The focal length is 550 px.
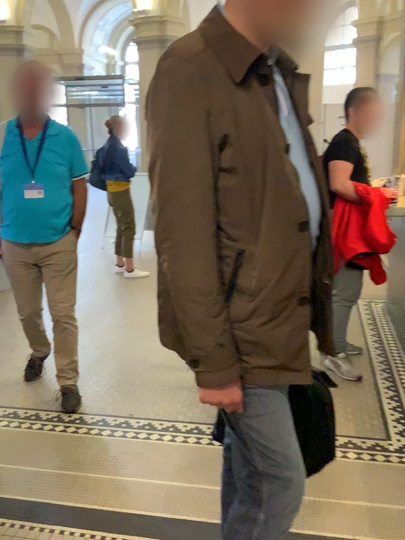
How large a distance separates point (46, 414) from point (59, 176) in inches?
49.7

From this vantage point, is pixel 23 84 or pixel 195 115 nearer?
pixel 195 115

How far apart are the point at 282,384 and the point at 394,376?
2.17 m

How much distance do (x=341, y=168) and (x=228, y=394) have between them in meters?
2.26

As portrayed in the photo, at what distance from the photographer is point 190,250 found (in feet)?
3.79

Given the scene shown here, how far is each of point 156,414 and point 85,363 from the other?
0.87 metres

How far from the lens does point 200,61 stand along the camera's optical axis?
1149mm

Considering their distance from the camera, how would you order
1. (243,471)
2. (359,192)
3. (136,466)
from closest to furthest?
(243,471)
(136,466)
(359,192)

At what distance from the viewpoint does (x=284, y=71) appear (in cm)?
129

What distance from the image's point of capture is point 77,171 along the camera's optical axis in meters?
2.91

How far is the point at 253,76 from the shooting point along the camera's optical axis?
1.21 metres

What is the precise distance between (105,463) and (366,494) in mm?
1126

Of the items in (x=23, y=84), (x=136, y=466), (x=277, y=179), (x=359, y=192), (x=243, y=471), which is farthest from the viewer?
(x=359, y=192)

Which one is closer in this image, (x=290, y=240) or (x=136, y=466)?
(x=290, y=240)

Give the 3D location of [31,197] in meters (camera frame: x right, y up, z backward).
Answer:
(-0.87, 0.37, -2.79)

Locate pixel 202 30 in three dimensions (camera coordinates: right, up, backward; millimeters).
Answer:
(1, 525, -1200)

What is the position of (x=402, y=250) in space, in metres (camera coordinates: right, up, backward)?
(1.28, 0.12, -3.49)

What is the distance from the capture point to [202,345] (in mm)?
1185

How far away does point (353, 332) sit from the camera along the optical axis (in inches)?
155

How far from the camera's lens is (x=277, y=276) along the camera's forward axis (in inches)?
47.6

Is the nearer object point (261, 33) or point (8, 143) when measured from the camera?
point (261, 33)

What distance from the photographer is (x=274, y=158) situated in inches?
47.2

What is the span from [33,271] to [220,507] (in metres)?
1.79
